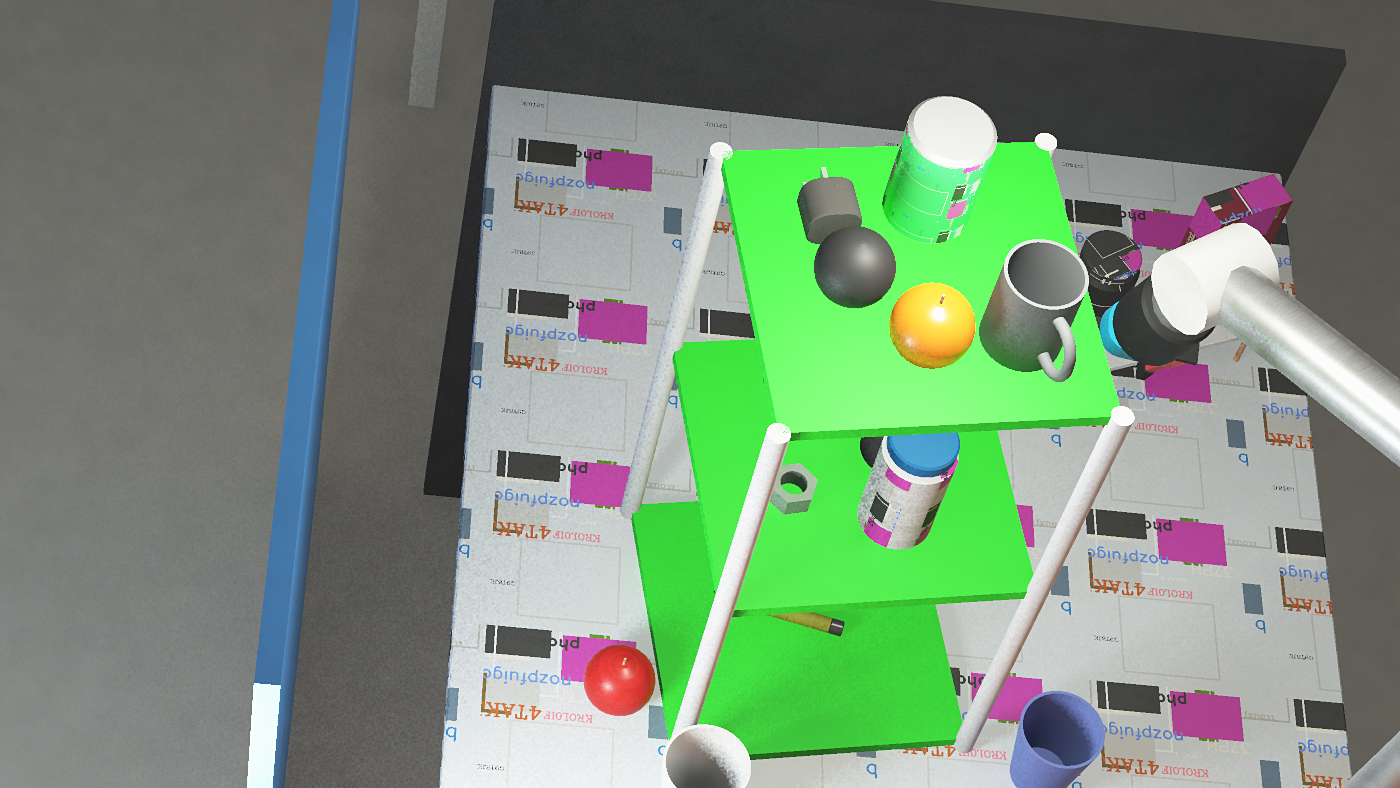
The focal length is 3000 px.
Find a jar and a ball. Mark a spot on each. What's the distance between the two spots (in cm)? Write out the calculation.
Jar: pixel (907, 488), depth ≈ 256.4 cm
Ball: pixel (854, 267), depth ≈ 238.8 cm
Difference across the image ≈ 18.9 cm
Depth difference = 256.4 − 238.8 = 17.6 cm
Distance = √(difference across the image² + depth difference²) = √(18.9² + 17.6²) = 25.8 cm
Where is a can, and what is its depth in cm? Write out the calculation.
Pixel: (939, 169)
Edge pixels: (916, 241), (963, 99)
Span in the image = √((963 − 916)² + (241 − 99)²) = 150 px
Real span ≈ 12.6 cm
Distance = focal length × real span ÷ span in the image = 3000 × 12.6 ÷ 150 = 252.0 cm
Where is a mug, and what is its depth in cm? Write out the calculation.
Pixel: (1035, 309)
Edge pixels: (1020, 371), (1054, 242)
Span in the image = √((1054 − 1020)² + (371 − 242)²) = 133 px
Real span ≈ 10.7 cm
Distance = focal length × real span ÷ span in the image = 3000 × 10.7 ÷ 133 = 241.4 cm
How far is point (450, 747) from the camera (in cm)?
280.2
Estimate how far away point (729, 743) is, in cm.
274.0
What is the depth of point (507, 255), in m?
3.13
